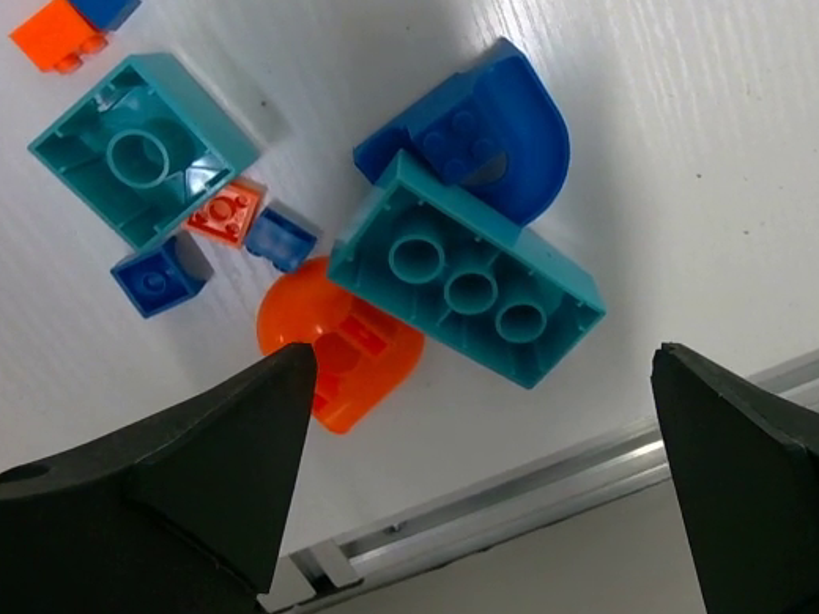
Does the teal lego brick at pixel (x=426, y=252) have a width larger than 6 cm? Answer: No
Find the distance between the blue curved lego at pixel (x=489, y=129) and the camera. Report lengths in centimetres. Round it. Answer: That's 14 cm.
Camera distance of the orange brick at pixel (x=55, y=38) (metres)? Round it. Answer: The orange brick at pixel (x=55, y=38) sits about 0.14 m away.
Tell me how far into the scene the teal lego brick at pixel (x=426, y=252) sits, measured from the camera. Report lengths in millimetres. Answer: About 148 mm.
